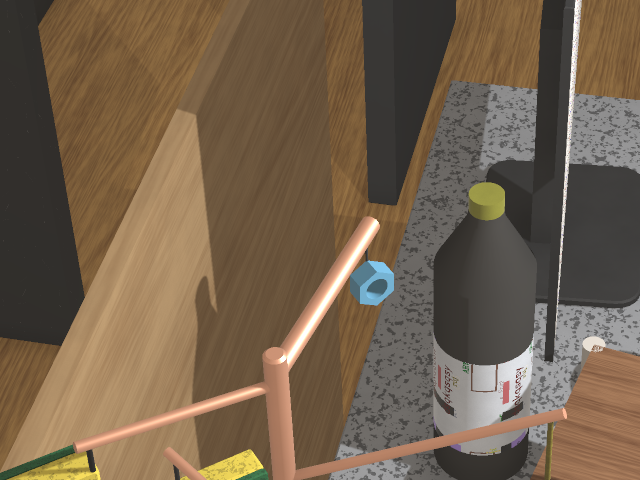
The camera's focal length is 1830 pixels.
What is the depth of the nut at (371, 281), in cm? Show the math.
Actual size ≈ 2.9 cm
Edges: (355, 297), (387, 268)
Apparent size = √((387 − 355)² + (297 − 268)²) = 43 px
Depth = focal length × actual size / apparent size = 1830 × 2.9 / 43 = 123.4 cm
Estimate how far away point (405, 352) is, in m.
1.809
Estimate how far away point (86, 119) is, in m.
3.484
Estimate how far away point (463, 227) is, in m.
1.523
